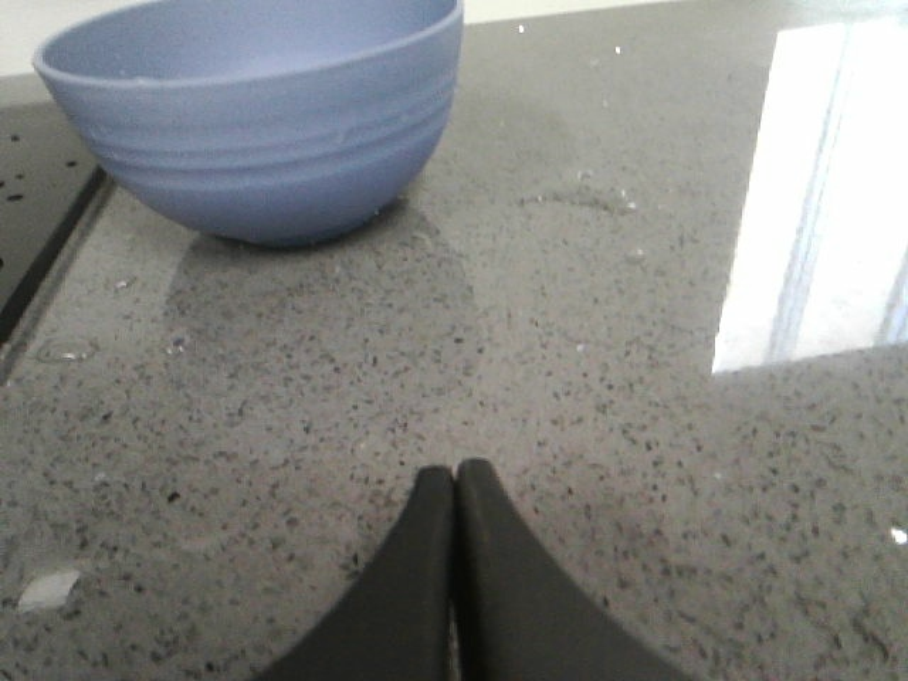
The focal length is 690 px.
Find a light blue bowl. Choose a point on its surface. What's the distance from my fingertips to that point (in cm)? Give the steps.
Where the fingertips would meet: at (463, 514), depth ≈ 11.7 cm
Light blue bowl: at (266, 121), depth ≈ 20.1 cm
Forward = object depth - fingertip depth = 20.1 - 11.7 = 8.4 cm
Right of the fingertips ≈ -5.7 cm
Down from the fingertips ≈ -9.1 cm
Total distance = sqrt(forward^2 + right^2 + down^2) = sqrt(8.4^2 + (-5.7)^2 + (-9.1)^2) = 13.6 cm
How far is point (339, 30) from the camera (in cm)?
31.8
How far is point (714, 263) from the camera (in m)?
0.241
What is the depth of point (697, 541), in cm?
15.1
